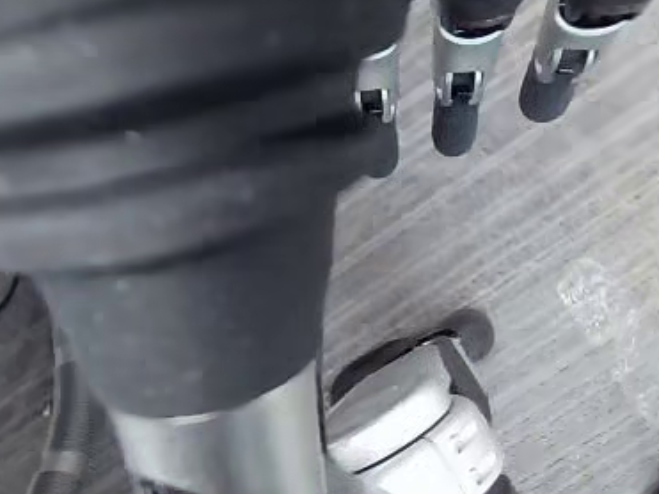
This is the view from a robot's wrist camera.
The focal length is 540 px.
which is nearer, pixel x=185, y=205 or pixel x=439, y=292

Pixel x=185, y=205

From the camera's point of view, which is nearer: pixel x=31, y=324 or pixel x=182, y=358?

Pixel x=182, y=358

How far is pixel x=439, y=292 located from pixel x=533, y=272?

10.3 centimetres

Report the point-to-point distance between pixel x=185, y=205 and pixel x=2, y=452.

76.4 centimetres

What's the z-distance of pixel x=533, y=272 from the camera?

59.9 centimetres

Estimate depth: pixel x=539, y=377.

59.9 centimetres

